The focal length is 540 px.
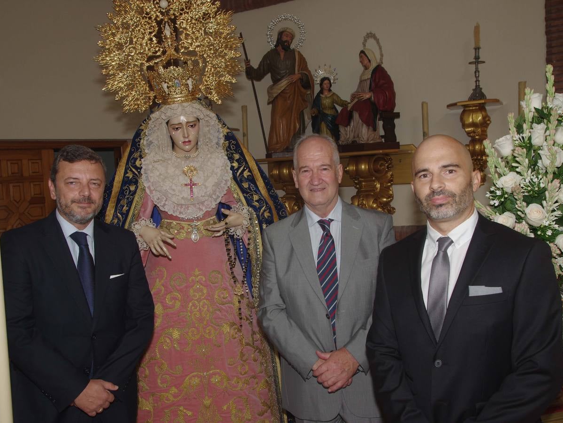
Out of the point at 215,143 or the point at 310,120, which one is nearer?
the point at 215,143

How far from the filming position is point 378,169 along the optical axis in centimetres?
585

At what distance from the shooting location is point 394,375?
1.81 meters

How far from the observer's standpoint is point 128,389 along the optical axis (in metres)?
2.29

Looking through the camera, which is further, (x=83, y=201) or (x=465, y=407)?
(x=83, y=201)

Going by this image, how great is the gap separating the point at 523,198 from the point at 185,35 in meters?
2.10

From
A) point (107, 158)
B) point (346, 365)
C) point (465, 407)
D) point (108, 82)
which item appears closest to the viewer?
point (465, 407)

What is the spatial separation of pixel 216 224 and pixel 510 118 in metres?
1.64

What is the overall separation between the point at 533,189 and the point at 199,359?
1.90 meters

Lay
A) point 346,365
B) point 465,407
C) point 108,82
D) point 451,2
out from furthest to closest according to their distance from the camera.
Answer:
point 451,2 → point 108,82 → point 346,365 → point 465,407

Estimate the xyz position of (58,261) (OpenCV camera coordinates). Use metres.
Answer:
(-0.90, 0.20, 2.15)

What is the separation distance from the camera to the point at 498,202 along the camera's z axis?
82.7 inches

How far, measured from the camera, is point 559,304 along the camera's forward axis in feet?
5.25

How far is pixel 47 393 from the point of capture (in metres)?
2.05

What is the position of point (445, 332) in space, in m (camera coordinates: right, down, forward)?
(0.50, 0.37, 1.65)

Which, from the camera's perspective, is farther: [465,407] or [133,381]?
[133,381]

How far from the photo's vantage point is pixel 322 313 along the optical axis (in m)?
2.25

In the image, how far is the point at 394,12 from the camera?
20.1 feet

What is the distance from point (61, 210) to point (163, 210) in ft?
3.13

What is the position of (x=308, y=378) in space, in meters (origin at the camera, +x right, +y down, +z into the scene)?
(0.11, 0.69, 2.22)

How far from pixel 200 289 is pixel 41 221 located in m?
1.06

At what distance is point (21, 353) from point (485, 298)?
1.66 metres

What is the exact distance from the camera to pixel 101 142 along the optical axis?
6.53 metres
